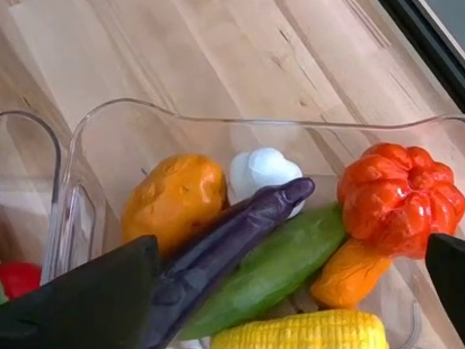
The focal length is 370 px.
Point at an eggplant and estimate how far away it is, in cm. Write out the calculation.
Location: (194, 272)
Opposite edges: (185, 244), (223, 280)
Span in the image = √((223 - 185)² + (280 - 244)²) = 52 px
Physical span ≈ 3.1 cm
Distance from the camera = focal length · physical span / span in the image = 370 · 3.1 / 52 = 22.1 cm
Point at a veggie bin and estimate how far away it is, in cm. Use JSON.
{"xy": [131, 133], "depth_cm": 31.3}
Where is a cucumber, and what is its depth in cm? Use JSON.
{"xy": [277, 267], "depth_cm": 25.6}
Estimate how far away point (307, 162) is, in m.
0.321
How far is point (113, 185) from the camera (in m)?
0.301
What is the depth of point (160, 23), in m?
0.342
